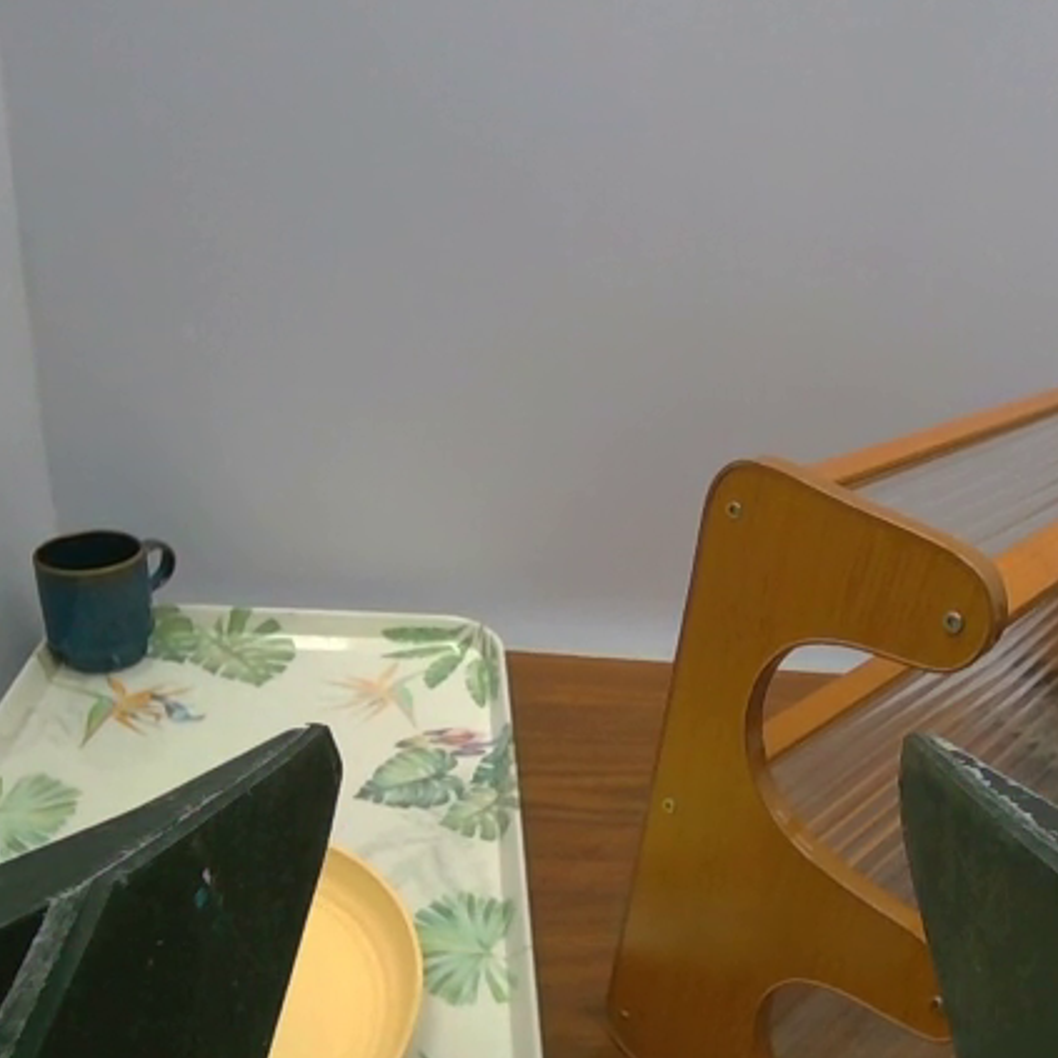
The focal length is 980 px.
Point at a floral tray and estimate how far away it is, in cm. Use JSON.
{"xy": [78, 749], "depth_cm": 57.9}
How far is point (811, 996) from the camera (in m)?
0.510
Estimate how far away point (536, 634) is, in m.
0.794
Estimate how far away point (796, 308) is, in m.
0.690
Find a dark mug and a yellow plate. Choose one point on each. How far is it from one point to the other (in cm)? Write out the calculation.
Dark mug: pixel (98, 576), depth ~ 60.9 cm
Yellow plate: pixel (348, 1011), depth ~ 45.0 cm
Gap across the image ~ 29.4 cm
Depth gap = 60.9 - 45.0 = 15.9 cm
Distance = sqrt(gap across the image**2 + depth gap**2) = sqrt(29.4**2 + 15.9**2) = 33.4 cm
